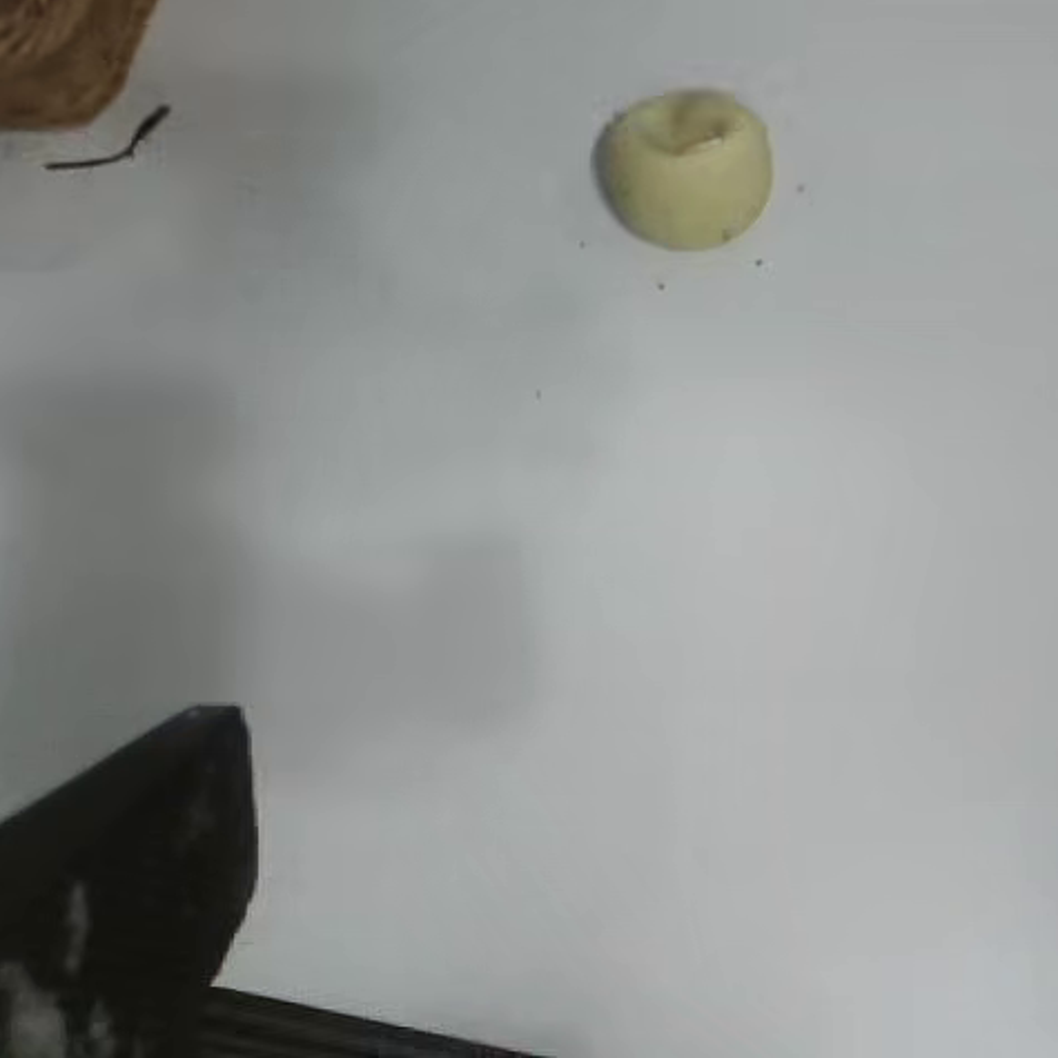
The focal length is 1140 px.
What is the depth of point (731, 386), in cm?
41.4
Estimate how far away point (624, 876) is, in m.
0.350
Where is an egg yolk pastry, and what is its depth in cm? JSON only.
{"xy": [684, 170], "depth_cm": 40.2}
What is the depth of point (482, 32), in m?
0.467
